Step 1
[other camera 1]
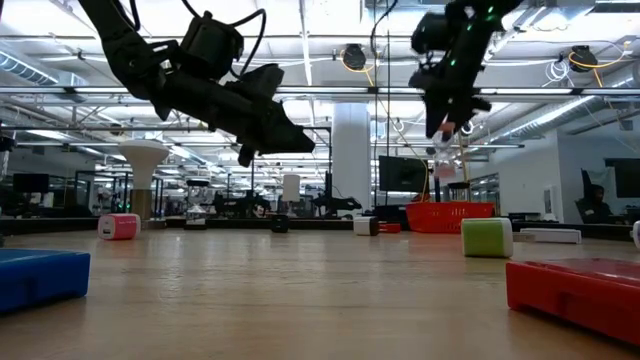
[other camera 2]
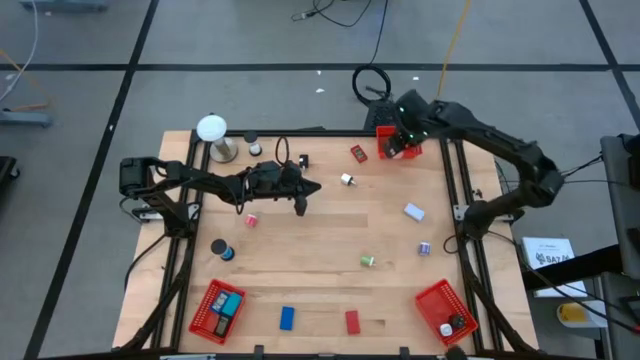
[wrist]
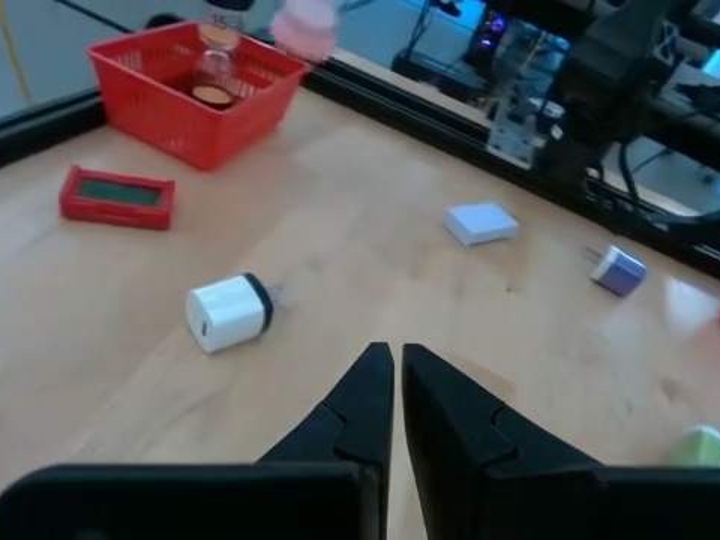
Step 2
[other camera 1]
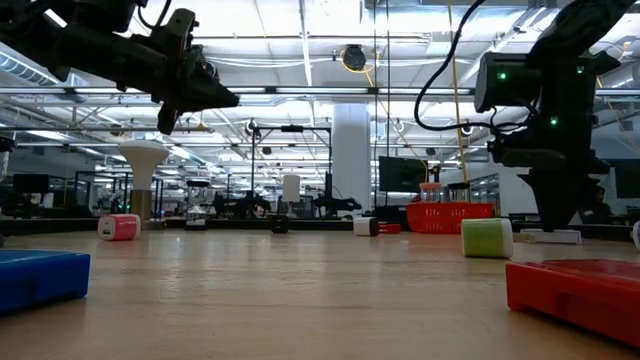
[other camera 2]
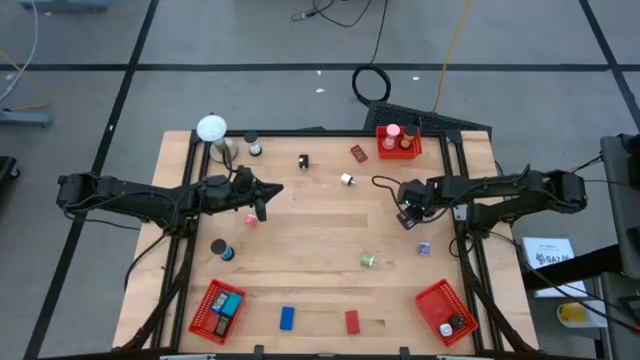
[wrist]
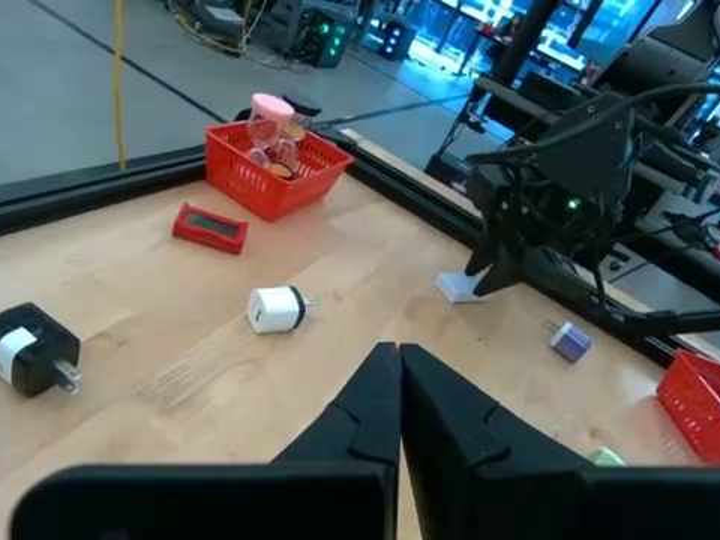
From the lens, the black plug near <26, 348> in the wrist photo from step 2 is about 25 cm away.
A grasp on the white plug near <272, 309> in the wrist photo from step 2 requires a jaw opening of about 4 cm.
